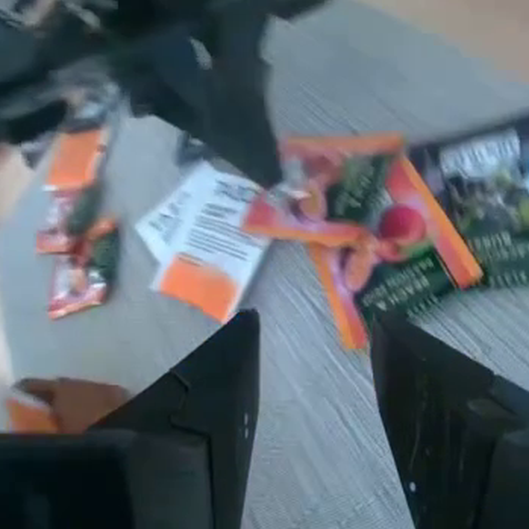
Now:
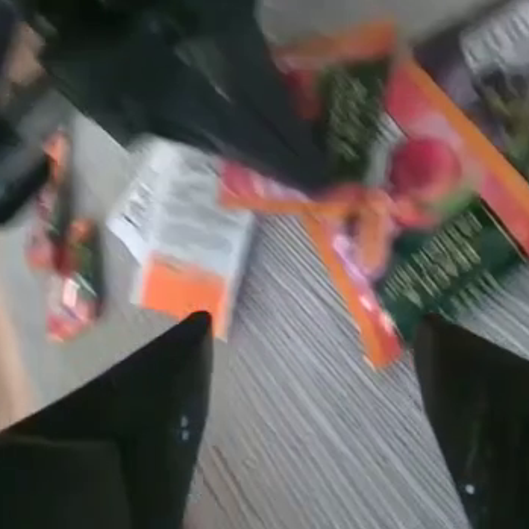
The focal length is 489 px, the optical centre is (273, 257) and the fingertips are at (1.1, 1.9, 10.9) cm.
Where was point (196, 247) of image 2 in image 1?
[218, 254]
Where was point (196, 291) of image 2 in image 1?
[214, 287]
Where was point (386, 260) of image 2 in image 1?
[366, 280]
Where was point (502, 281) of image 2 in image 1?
[439, 302]
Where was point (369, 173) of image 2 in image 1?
[365, 222]
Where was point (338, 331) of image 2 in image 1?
[321, 326]
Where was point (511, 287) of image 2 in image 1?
[444, 307]
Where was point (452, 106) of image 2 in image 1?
[427, 191]
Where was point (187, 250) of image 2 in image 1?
[210, 255]
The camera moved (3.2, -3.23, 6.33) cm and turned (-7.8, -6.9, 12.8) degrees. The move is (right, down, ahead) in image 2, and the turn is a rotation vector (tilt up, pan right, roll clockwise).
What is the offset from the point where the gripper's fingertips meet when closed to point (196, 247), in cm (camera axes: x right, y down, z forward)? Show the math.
Match in image 1: (218, 254)
Lens distortion: small
Corrected for the turn = (218, 254) rotated by (7.8, 6.9, -12.8) degrees = (270, 193)
Parallax in x = 270 - 196 = 74 px
Pixels from centre = 270 - 273 = -3 px
Depth = (focal length × move right - pixels from centre × move ahead) / parallax = (489 × 3.2 - (-3) × 6.33) / 74 = (1564.8 - (-18.99)) / 74 = 1583.79 / 74 = 21.4 cm
Right of the camera = (x - centre x) × depth / focal length = (196 - 273) × 21.4 / 489 = -3.4 cm
Down from the camera = (y - centre y) × depth / focal length = (247 - 257) × 21.4 / 489 = -0.4 cm
From the fingertips = (right, down, depth) - fingertips = (-3.4, -0.4, 21.4) - (1.1, 1.9, 10.9) = (-4.5, -2.3, 10.5) cm
Would closing now pinch that exact spot? no
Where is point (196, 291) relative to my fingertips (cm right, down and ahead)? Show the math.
Match in image 1: (214, 287)
Lens distortion: small
Corrected for the turn = (214, 287) rotated by (7.8, 6.9, -12.8) degrees = (273, 227)
Parallax in x = 273 - 196 = 77 px
Pixels from centre = 273 - 273 = 0 px
Depth = (focal length × move right - pixels from centre × move ahead) / parallax = (489 × 3.2 - 0 × 6.33) / 77 = (1564.8 - 0) / 77 = 1564.8 / 77 = 20.3 cm
Right of the camera = (x - centre x) × depth / focal length = (196 - 273) × 20.3 / 489 = -3.2 cm
Down from the camera = (y - centre y) × depth / focal length = (291 - 257) × 20.3 / 489 = 1.4 cm
From the fingertips = (right, down, depth) - fingertips = (-3.2, 1.4, 20.3) - (1.1, 1.9, 10.9) = (-4.3, -0.5, 9.4) cm
Would closing now pinch that exact spot? no
